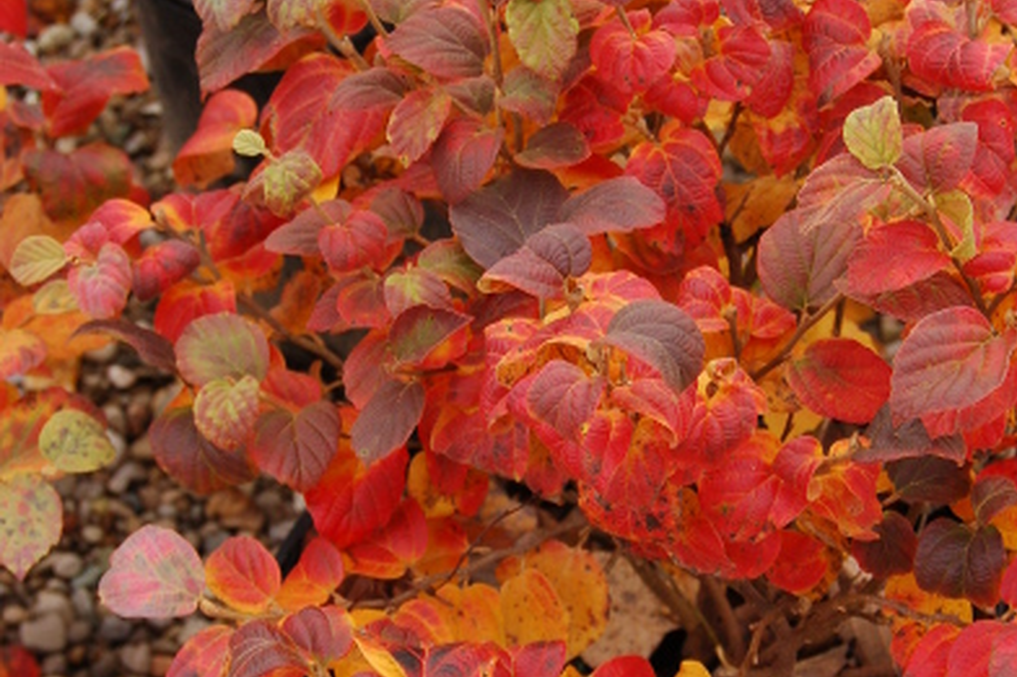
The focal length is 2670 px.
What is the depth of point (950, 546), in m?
0.938
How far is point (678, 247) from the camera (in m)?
0.987
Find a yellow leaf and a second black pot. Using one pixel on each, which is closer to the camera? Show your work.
Yellow leaf: at (569, 587), depth ≈ 104.5 cm
Second black pot: at (167, 35), depth ≈ 148.2 cm
Comparison: 104.5 < 148.2
Closer: yellow leaf
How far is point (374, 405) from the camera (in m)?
0.952
